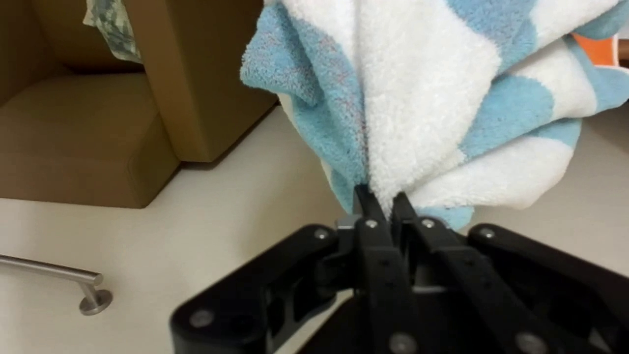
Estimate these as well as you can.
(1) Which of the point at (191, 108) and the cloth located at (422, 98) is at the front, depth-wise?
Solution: cloth located at (422, 98)
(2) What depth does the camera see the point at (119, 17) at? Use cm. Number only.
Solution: 97.8
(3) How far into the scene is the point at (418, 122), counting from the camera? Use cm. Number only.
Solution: 15.0
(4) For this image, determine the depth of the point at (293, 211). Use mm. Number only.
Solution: 793
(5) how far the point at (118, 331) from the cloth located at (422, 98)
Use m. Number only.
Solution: 0.595
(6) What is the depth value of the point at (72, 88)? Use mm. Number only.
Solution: 1079
